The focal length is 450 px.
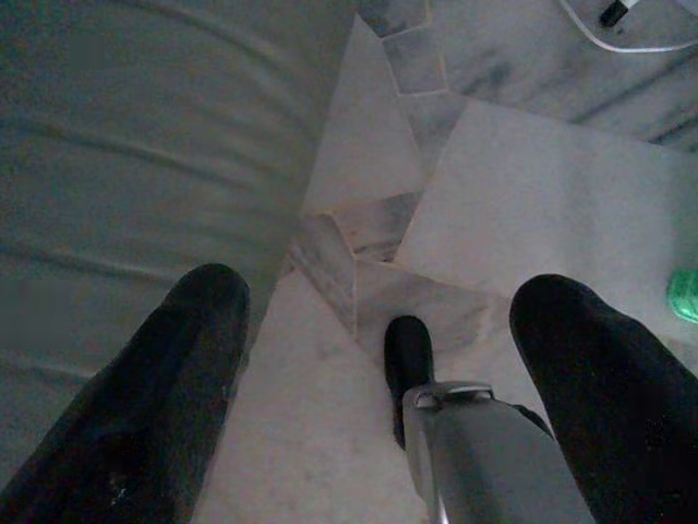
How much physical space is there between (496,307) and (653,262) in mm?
259

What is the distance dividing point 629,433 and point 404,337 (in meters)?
0.605

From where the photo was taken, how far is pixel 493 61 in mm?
719

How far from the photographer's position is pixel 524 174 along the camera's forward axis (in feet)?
2.315

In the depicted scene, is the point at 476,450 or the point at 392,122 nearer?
the point at 476,450

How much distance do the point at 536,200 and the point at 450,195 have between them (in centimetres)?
13.5

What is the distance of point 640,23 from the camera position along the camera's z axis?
71.7cm

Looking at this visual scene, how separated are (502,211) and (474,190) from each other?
5.4 centimetres

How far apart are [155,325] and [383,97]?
0.705 m

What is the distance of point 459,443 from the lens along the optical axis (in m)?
0.277

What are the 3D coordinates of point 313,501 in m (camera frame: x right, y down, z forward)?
(-0.060, 0.371, 0.682)

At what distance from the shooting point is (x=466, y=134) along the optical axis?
0.712m

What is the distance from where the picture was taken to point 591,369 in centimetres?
7.4

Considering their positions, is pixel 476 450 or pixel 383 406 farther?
pixel 383 406

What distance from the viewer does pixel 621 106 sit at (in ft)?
2.336

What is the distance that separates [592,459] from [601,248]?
2.352 feet

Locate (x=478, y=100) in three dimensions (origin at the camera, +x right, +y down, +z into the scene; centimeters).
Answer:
(20.3, -25.8, 71.5)

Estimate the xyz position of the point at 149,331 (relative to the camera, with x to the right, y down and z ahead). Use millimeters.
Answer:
(-33, 11, 72)

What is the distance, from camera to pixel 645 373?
0.212 ft

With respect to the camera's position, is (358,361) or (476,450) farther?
(358,361)

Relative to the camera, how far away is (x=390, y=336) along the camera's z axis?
26.49 inches
